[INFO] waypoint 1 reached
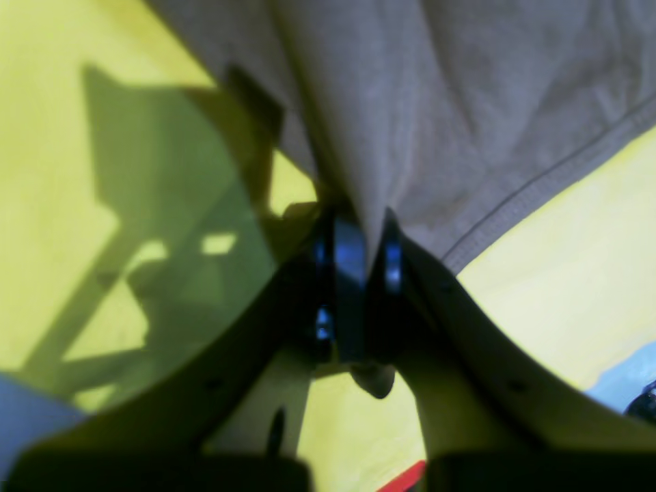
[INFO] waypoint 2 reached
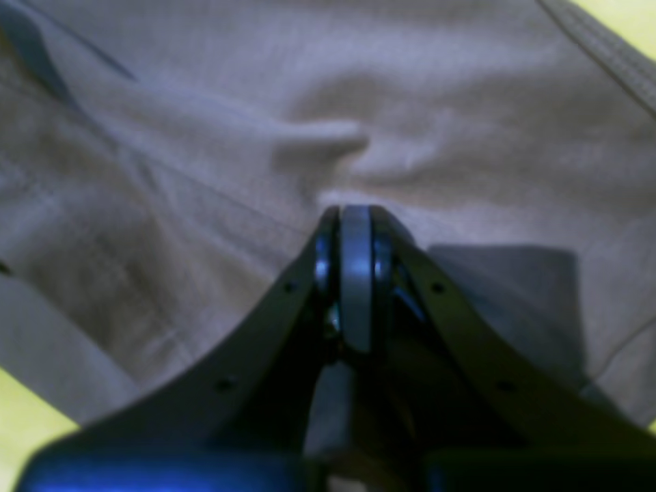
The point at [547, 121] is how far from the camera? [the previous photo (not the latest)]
13.1 centimetres

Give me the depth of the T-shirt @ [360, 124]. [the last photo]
11.0 centimetres

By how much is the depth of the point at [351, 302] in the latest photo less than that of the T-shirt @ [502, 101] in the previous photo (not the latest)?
3.1 centimetres

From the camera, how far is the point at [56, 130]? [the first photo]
8.8 centimetres

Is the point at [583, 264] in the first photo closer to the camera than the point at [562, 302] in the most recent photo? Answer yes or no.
No

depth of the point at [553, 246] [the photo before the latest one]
17.0 centimetres

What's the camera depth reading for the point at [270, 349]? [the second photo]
6.6 centimetres

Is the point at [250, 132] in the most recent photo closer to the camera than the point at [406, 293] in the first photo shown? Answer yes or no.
No

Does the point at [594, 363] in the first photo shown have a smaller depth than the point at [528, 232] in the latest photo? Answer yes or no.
No

